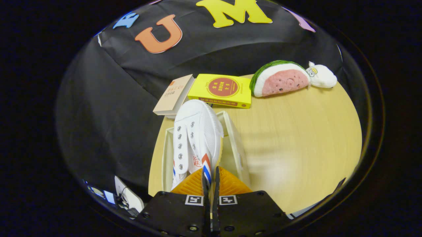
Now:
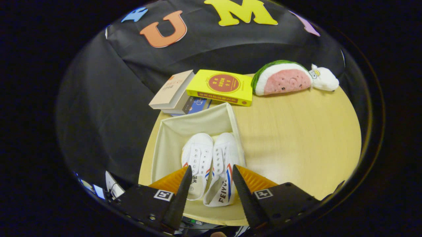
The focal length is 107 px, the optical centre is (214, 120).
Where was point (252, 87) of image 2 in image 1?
[250, 89]
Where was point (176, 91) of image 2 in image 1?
[178, 97]
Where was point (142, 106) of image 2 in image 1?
[146, 112]
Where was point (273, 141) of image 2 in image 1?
[272, 141]
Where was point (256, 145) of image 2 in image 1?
[256, 145]
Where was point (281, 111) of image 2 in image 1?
[279, 111]
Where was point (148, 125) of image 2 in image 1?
[153, 129]
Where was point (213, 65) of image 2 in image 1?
[212, 68]
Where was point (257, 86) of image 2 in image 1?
[255, 88]
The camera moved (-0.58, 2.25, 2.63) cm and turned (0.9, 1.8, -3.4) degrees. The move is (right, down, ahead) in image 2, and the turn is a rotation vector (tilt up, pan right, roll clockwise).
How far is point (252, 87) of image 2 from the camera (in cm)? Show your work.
In image 1: (250, 89)
Lens distortion: too large to triangulate
Estimated depth ≈ 41.2 cm
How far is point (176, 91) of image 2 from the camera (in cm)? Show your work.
In image 1: (178, 97)
Lens distortion: too large to triangulate
Estimated depth ≈ 43.7 cm
